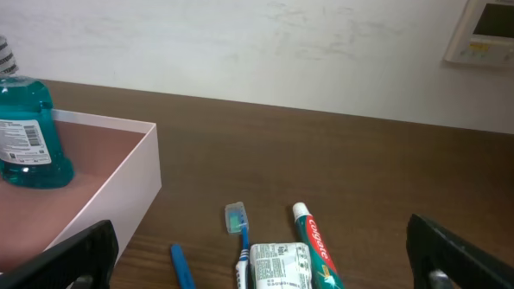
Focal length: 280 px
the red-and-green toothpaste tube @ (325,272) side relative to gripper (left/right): Right.
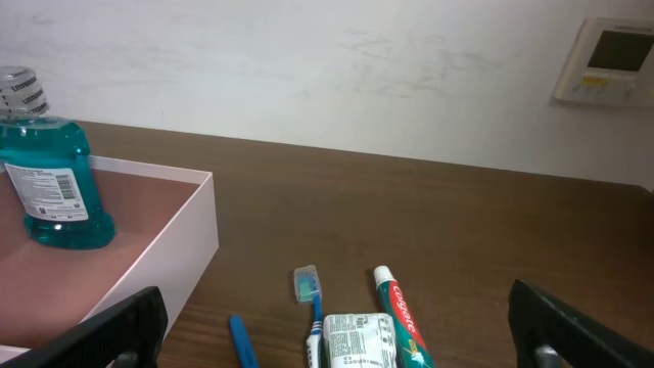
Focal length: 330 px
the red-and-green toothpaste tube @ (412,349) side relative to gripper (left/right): Right.
